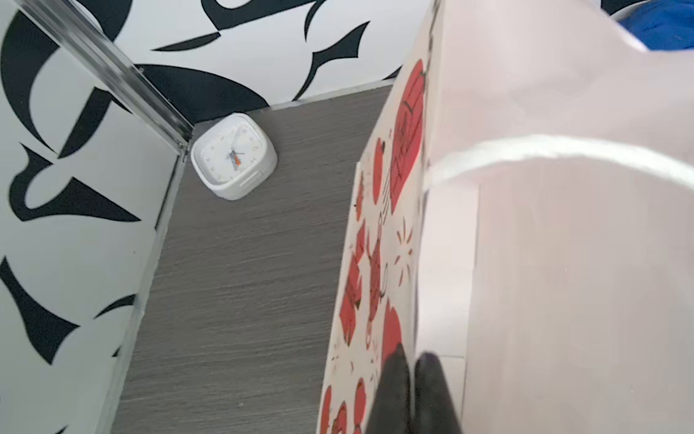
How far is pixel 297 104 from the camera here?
2.133 ft

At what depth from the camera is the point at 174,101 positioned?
0.666 m

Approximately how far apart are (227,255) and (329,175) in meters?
0.150

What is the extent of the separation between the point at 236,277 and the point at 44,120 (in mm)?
280

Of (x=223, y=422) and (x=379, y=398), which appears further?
(x=223, y=422)

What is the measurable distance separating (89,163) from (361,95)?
357mm

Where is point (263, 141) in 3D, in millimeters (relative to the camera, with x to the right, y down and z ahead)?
(-104, -94, 543)

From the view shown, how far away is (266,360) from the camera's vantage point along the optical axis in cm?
46.2

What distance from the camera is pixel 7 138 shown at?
19.18 inches

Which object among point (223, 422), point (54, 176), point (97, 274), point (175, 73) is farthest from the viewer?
point (175, 73)

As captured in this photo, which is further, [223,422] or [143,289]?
[143,289]

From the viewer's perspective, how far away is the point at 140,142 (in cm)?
64.8

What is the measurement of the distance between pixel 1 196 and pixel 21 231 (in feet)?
0.127

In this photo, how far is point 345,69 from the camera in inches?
23.35

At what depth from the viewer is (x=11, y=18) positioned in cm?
49.3

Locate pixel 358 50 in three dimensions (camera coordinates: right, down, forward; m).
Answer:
(0.018, -0.223, 0.564)

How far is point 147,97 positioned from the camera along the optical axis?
0.635 metres

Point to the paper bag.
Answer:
(600, 240)
